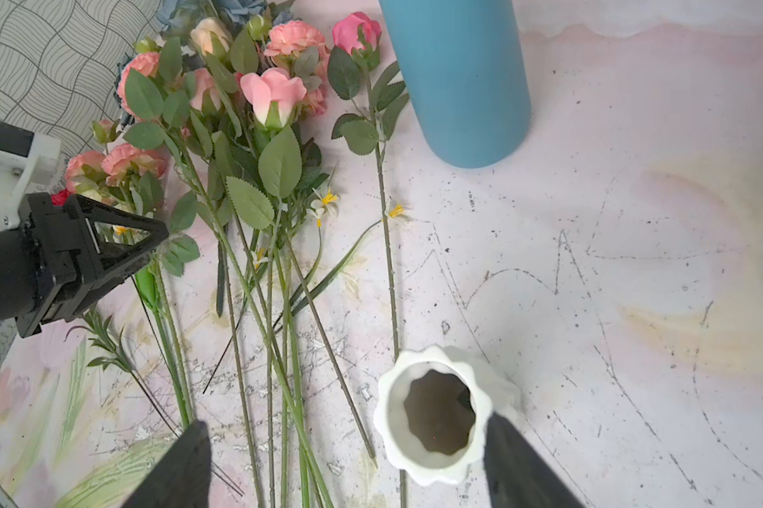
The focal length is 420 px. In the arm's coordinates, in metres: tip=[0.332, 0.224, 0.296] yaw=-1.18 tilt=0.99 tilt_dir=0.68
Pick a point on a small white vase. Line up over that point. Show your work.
Small white vase: at (425, 412)
Spot straight below the gripper: (448, 437)
Offset right in the picture ≈ -0.009 m
Offset up in the picture ≈ 0.010 m
Picture right, in the arm's axes = (cos(yaw), sin(yaw)) = (cos(-1.18), sin(-1.18)) = (0.381, -0.925)
Picture up, in the arm's axes = (-sin(yaw), cos(yaw)) = (0.925, 0.381)
Move = offset right * picture right + offset up * picture up = -0.009 * (0.381, -0.925) + 0.010 * (0.925, 0.381) = (0.006, 0.012) m
New position = tip + move = (0.332, 0.224) + (0.006, 0.012) = (0.338, 0.236) m
Length of the move = sqrt(0.006^2 + 0.012^2) = 0.013 m
Lined up before moving (within 0.02 m)? 0.013 < 0.02, so yes
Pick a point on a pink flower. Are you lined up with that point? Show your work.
Pink flower: at (269, 87)
Spot straight below the gripper: (448, 437)
Offset right in the picture ≈ -0.155 m
Offset up in the picture ≈ 0.283 m
Picture right, in the arm's axes = (cos(yaw), sin(yaw)) = (cos(-1.18), sin(-1.18)) = (0.381, -0.925)
Picture up, in the arm's axes = (-sin(yaw), cos(yaw)) = (0.925, 0.381)
Move = offset right * picture right + offset up * picture up = -0.155 * (0.381, -0.925) + 0.283 * (0.925, 0.381) = (0.203, 0.251) m
New position = tip + move = (0.332, 0.224) + (0.203, 0.251) = (0.535, 0.475) m
Length of the move = sqrt(0.203^2 + 0.251^2) = 0.323 m
Lined up (within 0.02 m)? 0.323 >= 0.02, so no
